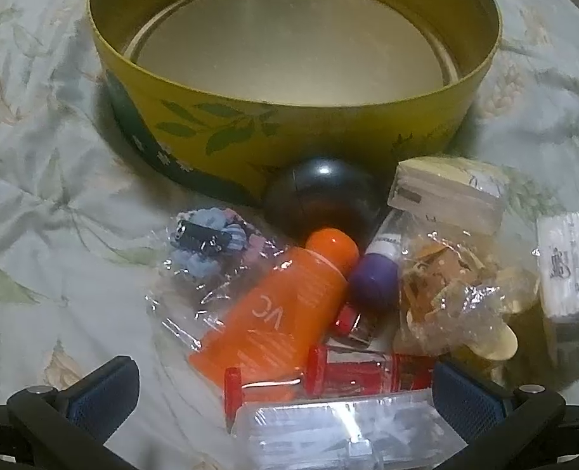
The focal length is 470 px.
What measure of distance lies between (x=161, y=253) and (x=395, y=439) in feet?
0.515

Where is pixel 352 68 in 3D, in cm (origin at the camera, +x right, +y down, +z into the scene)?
(4.8, -12.6, 34.0)

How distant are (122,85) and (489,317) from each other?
21.8 cm

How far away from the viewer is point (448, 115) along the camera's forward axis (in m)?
0.249

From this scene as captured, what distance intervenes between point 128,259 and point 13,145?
0.400 ft

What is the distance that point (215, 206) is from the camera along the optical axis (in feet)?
0.921

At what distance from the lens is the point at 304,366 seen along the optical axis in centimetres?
21.3

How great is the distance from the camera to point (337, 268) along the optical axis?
22.6 centimetres

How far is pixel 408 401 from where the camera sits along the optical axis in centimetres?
17.3

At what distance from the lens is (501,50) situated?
35.5 cm

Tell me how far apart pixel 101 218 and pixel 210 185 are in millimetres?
67

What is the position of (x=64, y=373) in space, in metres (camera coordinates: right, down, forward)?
(-0.107, 0.065, 0.200)

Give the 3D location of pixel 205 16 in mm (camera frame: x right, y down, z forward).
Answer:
(-71, -185, 368)

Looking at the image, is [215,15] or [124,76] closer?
[124,76]

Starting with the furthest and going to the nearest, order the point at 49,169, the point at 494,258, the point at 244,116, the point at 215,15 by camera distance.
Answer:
1. the point at 215,15
2. the point at 49,169
3. the point at 244,116
4. the point at 494,258

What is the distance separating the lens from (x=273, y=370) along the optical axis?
0.703 feet

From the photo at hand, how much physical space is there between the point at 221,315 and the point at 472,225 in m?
0.129

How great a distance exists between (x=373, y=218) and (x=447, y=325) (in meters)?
0.078

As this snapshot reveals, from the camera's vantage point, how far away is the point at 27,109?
28.8 centimetres

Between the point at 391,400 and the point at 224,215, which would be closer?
the point at 391,400

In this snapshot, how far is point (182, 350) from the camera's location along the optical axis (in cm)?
22.6

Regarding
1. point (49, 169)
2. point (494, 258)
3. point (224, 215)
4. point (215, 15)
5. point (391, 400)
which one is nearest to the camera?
point (391, 400)

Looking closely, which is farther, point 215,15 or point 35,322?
point 215,15
